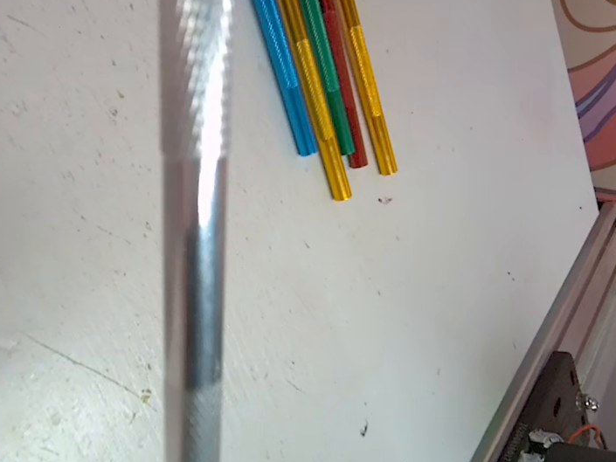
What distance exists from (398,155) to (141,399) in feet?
0.606

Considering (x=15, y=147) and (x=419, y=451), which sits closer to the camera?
(x=15, y=147)

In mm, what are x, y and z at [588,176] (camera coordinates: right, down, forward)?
(226, -44, 549)

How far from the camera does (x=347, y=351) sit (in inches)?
10.50

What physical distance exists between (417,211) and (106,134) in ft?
0.621

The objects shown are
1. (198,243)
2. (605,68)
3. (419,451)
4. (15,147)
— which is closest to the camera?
(198,243)

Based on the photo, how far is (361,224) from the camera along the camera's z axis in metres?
0.282

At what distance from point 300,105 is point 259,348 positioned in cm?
9.3

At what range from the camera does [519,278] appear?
1.377ft

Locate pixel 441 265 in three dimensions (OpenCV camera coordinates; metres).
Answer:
(0.068, 0.017, 0.339)

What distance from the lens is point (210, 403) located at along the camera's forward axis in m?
0.081

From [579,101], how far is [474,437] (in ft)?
1.153

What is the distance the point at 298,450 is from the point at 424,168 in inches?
6.27

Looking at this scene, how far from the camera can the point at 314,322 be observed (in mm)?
250

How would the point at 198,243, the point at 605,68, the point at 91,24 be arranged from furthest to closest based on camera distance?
the point at 605,68 > the point at 91,24 > the point at 198,243

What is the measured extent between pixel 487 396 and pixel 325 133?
200mm

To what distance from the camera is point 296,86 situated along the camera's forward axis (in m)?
0.241

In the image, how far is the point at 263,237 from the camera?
0.229 m

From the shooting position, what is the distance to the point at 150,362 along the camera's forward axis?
0.182m

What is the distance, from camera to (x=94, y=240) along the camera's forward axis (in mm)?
168

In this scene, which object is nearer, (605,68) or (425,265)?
(425,265)

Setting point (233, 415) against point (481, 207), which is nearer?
point (233, 415)

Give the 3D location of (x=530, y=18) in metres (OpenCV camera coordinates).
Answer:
(0.157, -0.147, 0.471)
